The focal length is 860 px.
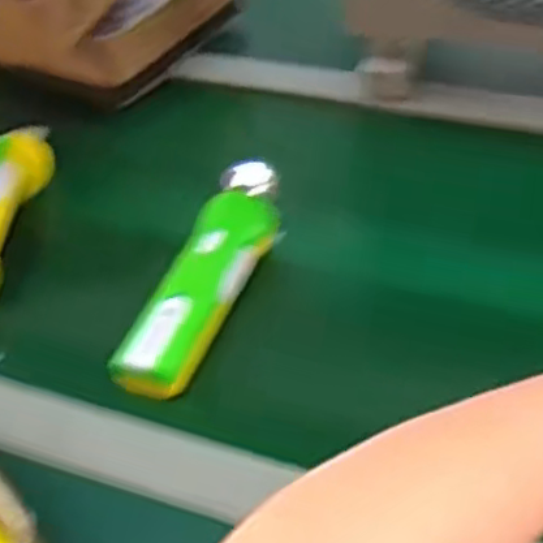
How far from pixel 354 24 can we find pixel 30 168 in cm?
32.4

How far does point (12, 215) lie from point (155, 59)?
265 mm

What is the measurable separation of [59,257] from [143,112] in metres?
0.205

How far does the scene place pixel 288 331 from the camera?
104.8 cm

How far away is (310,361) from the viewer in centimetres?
107.2

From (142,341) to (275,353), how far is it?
51.1cm

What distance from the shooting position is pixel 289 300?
103.5 cm

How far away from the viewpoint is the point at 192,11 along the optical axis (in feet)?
2.852

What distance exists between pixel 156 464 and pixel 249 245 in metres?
0.166

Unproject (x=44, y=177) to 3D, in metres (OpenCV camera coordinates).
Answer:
(-0.187, -0.078, 0.717)

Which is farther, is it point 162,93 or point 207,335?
point 162,93

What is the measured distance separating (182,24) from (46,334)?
360 mm

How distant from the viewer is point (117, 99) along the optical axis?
33.17 inches

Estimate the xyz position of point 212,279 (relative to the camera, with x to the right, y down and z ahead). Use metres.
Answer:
(-0.040, 0.005, 0.587)

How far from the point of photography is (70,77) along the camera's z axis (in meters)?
0.790

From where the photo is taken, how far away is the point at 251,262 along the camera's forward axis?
2.015 feet

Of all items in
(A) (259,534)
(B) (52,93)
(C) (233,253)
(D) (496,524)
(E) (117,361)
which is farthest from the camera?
(B) (52,93)

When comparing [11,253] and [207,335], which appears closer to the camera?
[207,335]

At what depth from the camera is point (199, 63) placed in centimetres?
87.1

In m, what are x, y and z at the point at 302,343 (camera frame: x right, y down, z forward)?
(0.039, 0.088, 1.062)

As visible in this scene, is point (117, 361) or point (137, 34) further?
point (137, 34)

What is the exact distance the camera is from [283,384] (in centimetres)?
107.8

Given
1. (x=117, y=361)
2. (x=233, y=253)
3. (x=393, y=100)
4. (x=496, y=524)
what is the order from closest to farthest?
(x=496, y=524) < (x=117, y=361) < (x=233, y=253) < (x=393, y=100)
